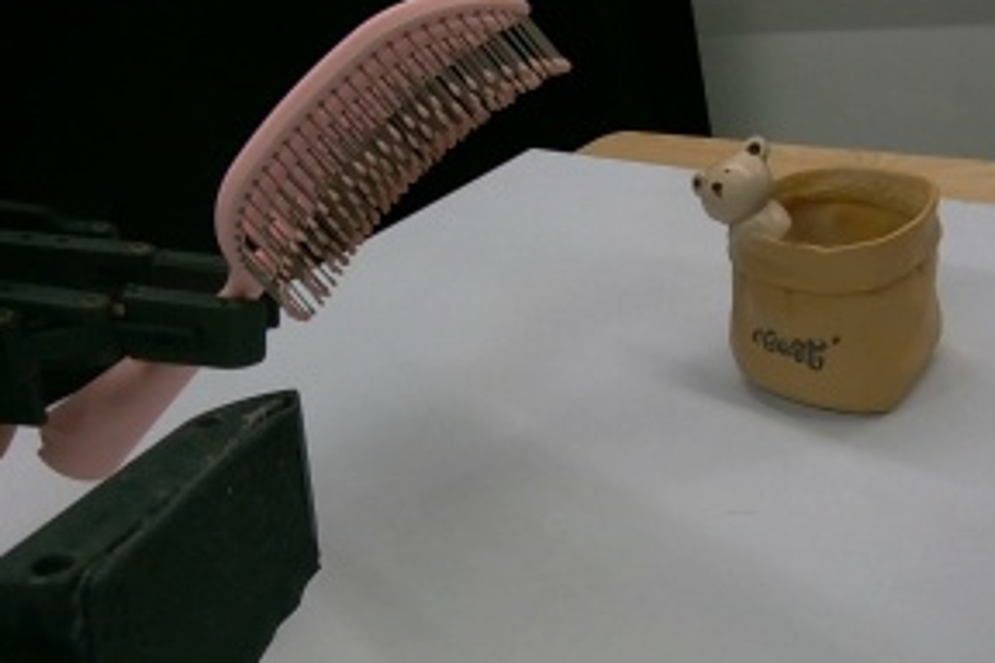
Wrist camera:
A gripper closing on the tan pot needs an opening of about 7.4 centimeters.
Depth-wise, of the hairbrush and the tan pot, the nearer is the hairbrush.
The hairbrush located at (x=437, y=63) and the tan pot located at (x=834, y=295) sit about 15.2 centimeters from each other.
